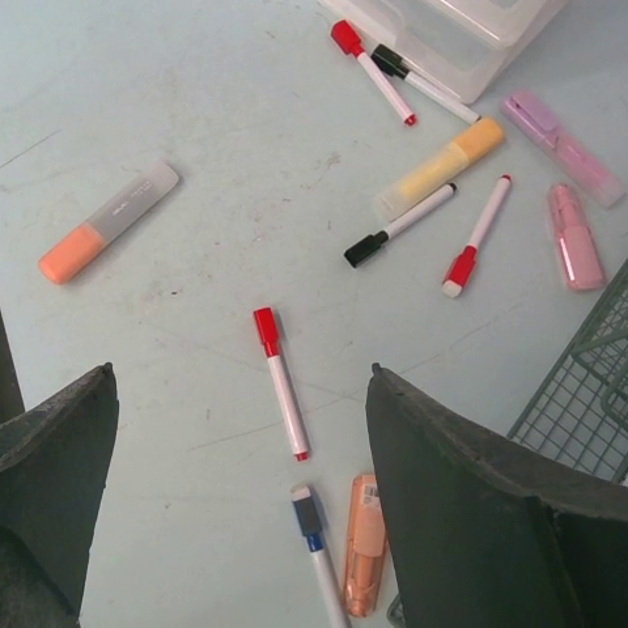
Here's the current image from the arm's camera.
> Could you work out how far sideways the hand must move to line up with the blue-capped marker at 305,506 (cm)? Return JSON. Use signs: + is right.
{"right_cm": 4}
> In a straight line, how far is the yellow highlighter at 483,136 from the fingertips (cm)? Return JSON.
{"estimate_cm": 37}
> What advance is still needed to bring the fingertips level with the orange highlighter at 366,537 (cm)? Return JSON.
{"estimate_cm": 3}
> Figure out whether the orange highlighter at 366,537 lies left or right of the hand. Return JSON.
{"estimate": "right"}
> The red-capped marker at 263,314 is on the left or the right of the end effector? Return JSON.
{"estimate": "right"}
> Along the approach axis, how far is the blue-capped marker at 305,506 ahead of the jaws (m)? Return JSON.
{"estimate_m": 0.05}
